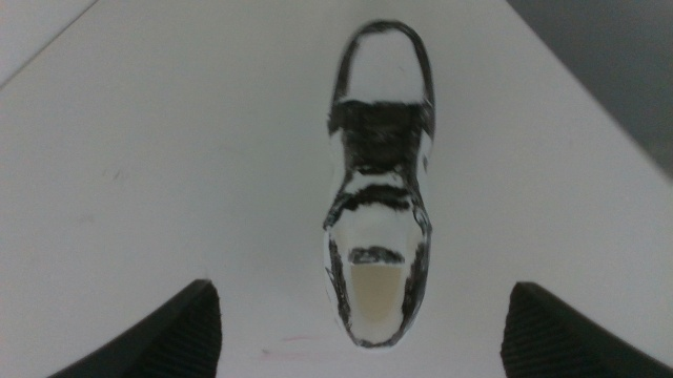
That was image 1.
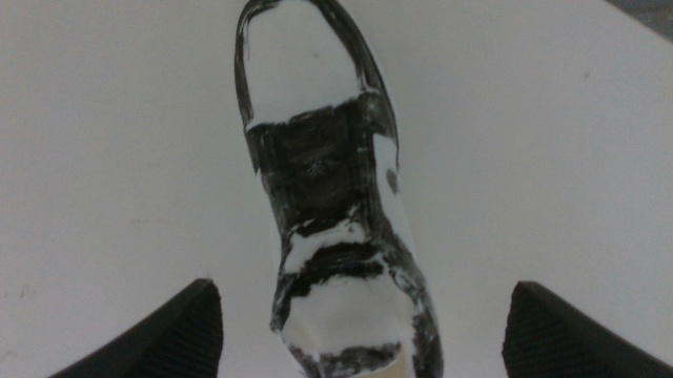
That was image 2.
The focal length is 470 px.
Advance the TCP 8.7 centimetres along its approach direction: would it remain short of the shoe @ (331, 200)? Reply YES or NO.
NO
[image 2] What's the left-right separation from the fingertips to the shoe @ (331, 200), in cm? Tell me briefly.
That's 0.8 centimetres left.
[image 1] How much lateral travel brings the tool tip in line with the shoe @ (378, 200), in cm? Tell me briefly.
I'd say 1.2 centimetres right.
